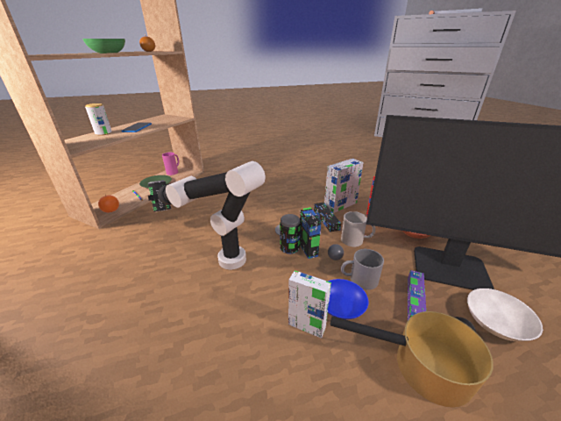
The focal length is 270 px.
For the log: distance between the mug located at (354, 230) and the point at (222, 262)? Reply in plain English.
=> Straight line: 482mm.
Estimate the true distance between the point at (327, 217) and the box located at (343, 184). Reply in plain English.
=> 170mm
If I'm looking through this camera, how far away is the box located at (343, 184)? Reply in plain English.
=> The camera is 1189mm from the box located at (343, 184).
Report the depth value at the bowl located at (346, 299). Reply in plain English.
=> Maybe 817mm.
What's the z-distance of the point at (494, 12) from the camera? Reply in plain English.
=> Depth: 1611mm.
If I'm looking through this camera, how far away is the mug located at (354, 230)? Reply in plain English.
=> About 995mm.
